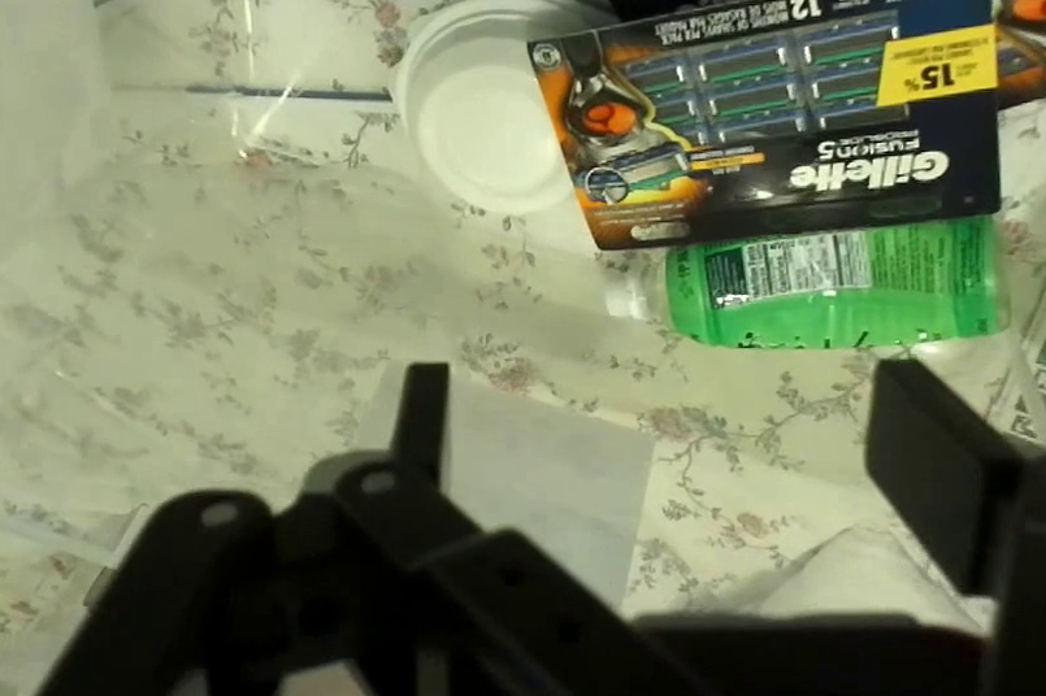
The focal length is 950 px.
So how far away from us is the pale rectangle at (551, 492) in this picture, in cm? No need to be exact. 53 cm
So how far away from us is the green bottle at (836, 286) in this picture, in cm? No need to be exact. 48 cm
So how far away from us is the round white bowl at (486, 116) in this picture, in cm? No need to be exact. 50 cm
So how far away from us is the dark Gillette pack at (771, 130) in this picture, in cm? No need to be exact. 44 cm
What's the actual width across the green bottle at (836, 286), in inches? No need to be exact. 2 in
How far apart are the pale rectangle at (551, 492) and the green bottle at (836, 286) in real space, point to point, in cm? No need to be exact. 19 cm
